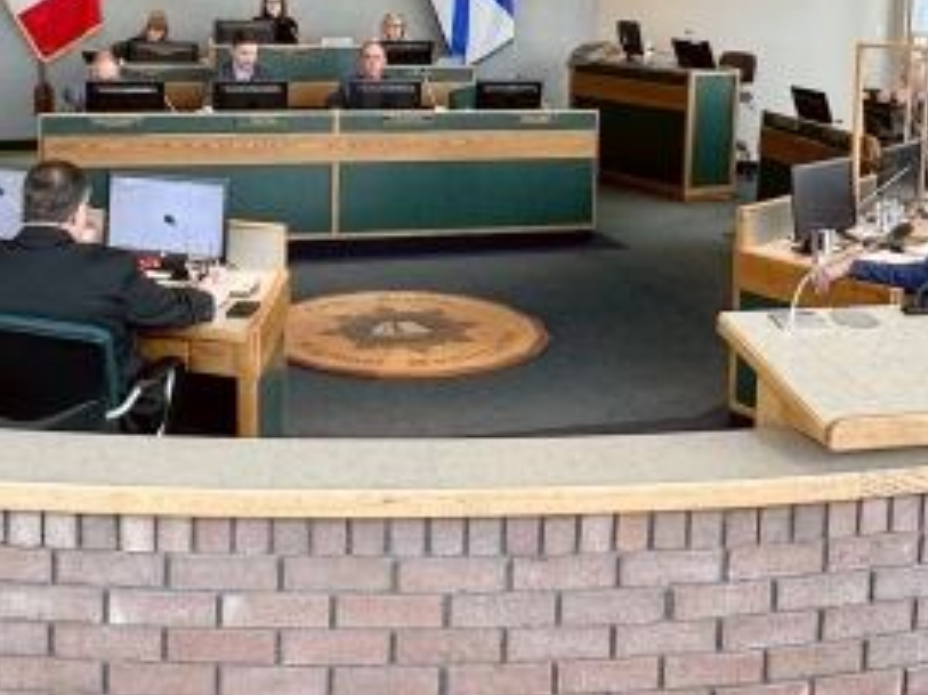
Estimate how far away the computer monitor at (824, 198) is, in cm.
570.3
